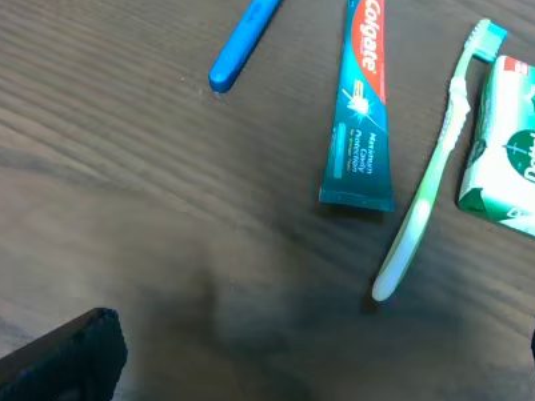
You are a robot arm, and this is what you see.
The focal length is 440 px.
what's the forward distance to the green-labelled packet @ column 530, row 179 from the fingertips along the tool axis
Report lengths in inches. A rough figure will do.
Something like 4 in.
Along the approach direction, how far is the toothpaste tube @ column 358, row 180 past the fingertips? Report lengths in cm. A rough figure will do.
It's 10 cm.
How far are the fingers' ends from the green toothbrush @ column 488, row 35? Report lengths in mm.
roughly 221 mm
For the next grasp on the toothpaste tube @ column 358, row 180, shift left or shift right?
It's right for the toothpaste tube @ column 358, row 180.
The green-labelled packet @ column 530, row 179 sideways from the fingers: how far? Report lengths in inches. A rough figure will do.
Best guess: 4 in to the right.
